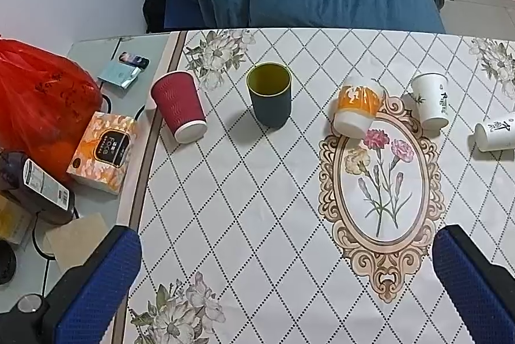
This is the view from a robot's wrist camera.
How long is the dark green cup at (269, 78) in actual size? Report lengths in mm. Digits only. 110
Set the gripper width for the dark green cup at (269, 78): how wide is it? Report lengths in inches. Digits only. 2.5
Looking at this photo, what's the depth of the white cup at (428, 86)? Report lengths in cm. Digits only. 59.3
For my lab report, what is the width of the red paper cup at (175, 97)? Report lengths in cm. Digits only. 7.2
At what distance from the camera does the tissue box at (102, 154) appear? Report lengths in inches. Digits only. 21.8
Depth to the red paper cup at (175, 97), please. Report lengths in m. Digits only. 0.590
